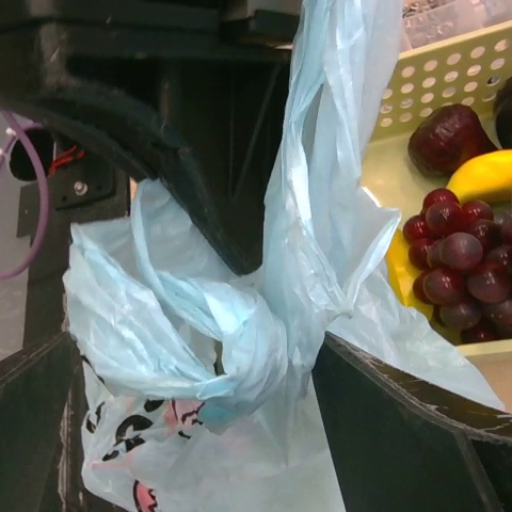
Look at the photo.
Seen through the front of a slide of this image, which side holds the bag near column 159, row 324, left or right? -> left
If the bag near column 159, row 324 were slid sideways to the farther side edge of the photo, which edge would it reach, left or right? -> right
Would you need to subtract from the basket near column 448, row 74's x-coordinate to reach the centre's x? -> yes
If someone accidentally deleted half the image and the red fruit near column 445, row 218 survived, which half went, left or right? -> left
